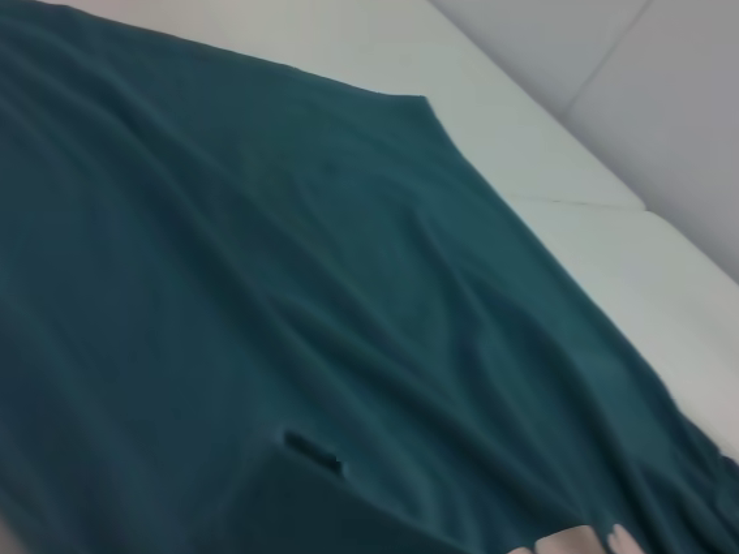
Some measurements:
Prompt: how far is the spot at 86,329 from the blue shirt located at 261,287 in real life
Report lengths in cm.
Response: ~9.8 cm.

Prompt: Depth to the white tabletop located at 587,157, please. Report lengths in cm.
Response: ~97.9 cm.

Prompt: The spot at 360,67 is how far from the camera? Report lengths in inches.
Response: ~30.9 in.

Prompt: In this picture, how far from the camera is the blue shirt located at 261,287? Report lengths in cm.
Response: ~40.2 cm.

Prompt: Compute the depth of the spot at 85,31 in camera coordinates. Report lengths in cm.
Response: ~52.9 cm.

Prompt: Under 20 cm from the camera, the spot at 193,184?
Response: No.

